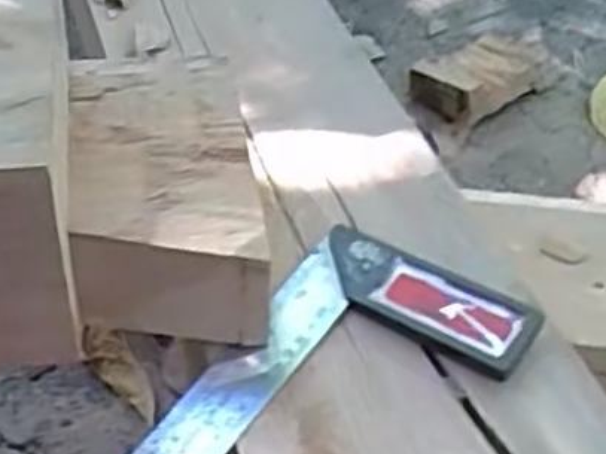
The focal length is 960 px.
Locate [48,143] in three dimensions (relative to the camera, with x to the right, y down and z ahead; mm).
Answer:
(-107, -35, 391)

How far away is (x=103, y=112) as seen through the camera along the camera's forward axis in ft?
1.70

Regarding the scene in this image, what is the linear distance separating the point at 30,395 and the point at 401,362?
486mm

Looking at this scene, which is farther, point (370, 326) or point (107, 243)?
point (370, 326)

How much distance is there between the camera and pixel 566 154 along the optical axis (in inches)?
45.58

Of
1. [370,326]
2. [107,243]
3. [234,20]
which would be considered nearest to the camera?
[107,243]

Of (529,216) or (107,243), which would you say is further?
(529,216)

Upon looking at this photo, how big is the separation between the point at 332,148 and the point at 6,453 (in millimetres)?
430

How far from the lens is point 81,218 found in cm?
45.3

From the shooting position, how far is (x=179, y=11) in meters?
0.72

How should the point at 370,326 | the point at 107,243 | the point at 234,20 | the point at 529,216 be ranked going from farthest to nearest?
the point at 529,216
the point at 234,20
the point at 370,326
the point at 107,243

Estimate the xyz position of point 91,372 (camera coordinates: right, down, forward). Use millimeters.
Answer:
(-195, 135, 869)

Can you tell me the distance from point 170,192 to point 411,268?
13.4cm

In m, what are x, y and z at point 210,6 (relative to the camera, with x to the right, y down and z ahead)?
(-0.069, -0.164, 0.704)

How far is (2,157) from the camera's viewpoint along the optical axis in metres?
0.39

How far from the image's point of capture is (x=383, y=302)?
503 millimetres

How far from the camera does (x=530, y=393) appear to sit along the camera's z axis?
0.47 m

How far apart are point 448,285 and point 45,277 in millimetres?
206

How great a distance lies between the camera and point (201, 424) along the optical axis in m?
0.46

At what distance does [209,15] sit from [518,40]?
676 mm

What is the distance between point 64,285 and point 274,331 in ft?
0.38

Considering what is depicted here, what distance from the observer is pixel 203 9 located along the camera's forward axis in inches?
27.70
